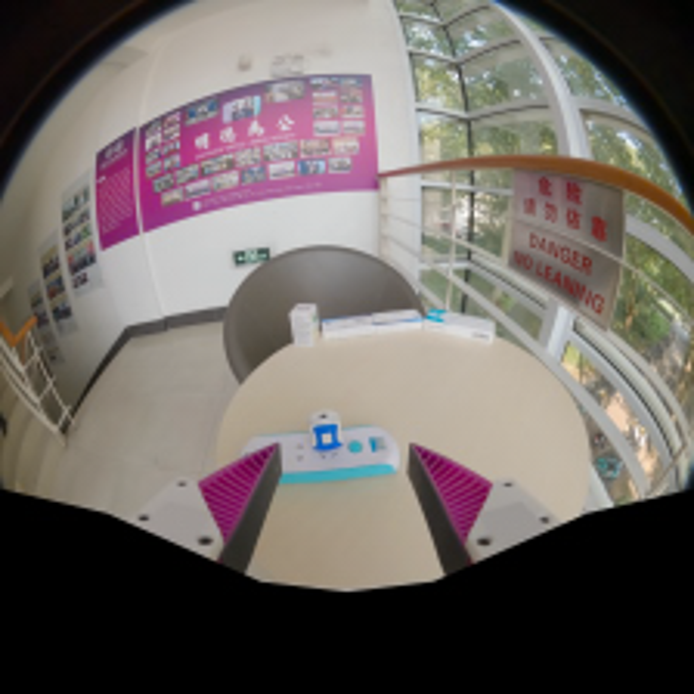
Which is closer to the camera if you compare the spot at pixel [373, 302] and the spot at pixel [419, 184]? Going with the spot at pixel [373, 302].
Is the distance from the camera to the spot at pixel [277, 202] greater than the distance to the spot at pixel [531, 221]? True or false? True.
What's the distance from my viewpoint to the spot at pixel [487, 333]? Looks like 20.4 inches.
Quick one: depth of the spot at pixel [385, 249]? Roughly 85.6 inches.
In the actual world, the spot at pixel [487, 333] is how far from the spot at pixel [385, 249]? Approximately 72.2 inches.
